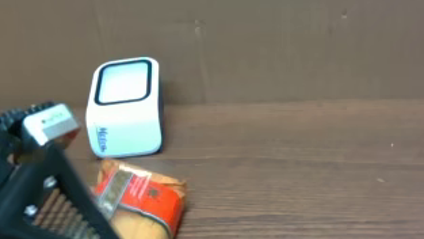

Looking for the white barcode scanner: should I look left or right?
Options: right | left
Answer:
left
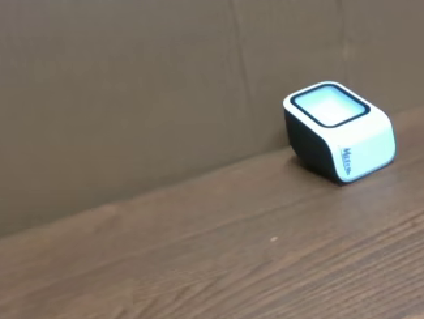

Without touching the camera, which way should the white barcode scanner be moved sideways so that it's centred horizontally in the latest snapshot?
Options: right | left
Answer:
left
